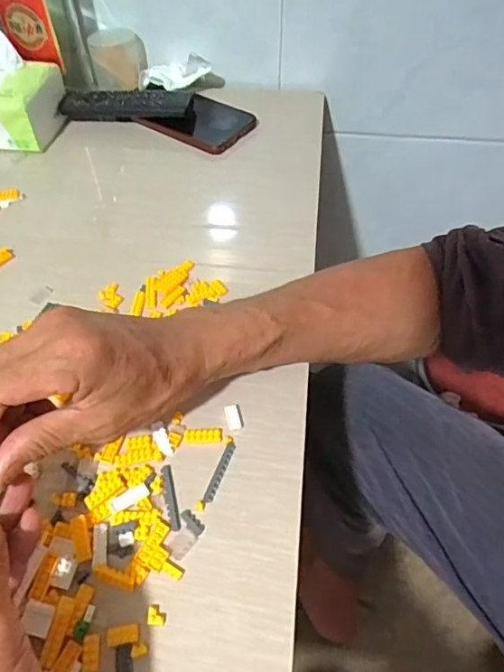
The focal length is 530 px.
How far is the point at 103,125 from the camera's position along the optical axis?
1.942ft

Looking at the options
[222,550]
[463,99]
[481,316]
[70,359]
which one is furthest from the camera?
[463,99]

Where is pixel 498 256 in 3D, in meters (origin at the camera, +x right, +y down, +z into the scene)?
(0.163, -0.053, 0.357)

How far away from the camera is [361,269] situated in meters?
0.394

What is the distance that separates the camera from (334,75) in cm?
63.2

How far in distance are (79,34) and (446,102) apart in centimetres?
44.5

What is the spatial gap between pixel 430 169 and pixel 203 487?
54.9 centimetres

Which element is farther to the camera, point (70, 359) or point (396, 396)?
point (396, 396)

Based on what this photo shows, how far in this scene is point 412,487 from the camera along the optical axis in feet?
1.661

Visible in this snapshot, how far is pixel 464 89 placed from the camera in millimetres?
631

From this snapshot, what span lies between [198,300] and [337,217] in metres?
0.391

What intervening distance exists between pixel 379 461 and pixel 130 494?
268mm

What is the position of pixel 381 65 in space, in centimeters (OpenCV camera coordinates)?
(15.2, -31.9, 60.8)

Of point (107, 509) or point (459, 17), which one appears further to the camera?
point (459, 17)

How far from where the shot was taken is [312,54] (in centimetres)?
62.1

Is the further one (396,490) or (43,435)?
(396,490)

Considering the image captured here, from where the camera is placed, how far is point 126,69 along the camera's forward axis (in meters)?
0.603

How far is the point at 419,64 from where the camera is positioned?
615 mm

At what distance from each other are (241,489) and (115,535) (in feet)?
0.259

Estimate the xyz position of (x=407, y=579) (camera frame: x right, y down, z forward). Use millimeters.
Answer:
(238, 370, 869)

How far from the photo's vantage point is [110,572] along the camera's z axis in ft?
0.999

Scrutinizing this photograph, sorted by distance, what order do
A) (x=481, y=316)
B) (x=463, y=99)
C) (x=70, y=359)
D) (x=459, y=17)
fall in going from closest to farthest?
(x=70, y=359), (x=481, y=316), (x=459, y=17), (x=463, y=99)

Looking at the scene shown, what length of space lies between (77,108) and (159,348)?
0.415m
